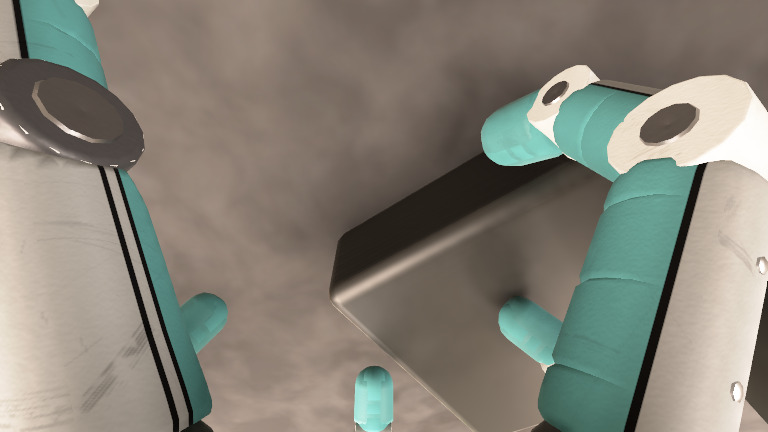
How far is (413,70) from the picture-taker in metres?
0.141

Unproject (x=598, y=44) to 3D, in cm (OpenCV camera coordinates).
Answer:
(8.6, -6.9, 13.6)

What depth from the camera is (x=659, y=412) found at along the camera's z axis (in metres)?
0.035

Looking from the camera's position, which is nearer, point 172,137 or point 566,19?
point 566,19

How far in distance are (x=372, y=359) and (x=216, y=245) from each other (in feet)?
0.447

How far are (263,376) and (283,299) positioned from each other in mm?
88

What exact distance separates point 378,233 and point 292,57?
83 mm

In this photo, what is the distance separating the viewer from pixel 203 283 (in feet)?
0.678

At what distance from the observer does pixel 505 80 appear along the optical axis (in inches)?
5.66

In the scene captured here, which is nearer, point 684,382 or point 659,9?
point 684,382

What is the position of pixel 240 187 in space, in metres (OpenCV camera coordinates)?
(-0.072, -0.014, 0.171)

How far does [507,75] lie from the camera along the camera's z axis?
0.143 meters

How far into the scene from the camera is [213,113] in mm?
151

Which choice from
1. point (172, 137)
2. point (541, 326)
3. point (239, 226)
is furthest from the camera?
point (239, 226)

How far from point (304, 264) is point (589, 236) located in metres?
0.144

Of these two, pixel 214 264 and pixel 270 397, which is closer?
pixel 214 264

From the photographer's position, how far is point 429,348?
0.162 m

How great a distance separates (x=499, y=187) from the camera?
5.03 inches

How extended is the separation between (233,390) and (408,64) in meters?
0.272

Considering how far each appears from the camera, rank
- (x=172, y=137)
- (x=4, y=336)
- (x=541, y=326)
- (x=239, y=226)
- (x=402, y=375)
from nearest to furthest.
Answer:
1. (x=4, y=336)
2. (x=541, y=326)
3. (x=172, y=137)
4. (x=239, y=226)
5. (x=402, y=375)

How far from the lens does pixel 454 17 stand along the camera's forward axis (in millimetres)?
131

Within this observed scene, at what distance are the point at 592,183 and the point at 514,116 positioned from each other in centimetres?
4.6

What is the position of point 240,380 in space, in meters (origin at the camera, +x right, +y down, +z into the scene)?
(-0.111, 0.127, 0.262)
